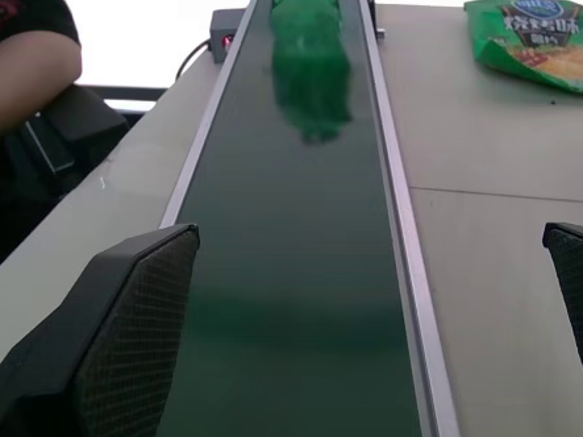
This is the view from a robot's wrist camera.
Which one is more in the foreground, the surface at column 520, row 180 or the surface at column 250, row 109?

surface at column 250, row 109

Say the depth of the surface at column 195, row 161. Give it in meters. A rough figure will do. Just the number.

0.23

Depth estimate for the surface at column 71, row 217, please. Give it in meters. A rough figure will do. Just the number.

0.33

Which is at a greater distance from the camera, the surface at column 453, row 71 or the surface at column 549, row 184?

surface at column 453, row 71

What's the as-the-crow-flies distance from the surface at column 453, row 71 to the surface at column 71, row 217 in meters? A rough figure will do. Just the number.

0.33

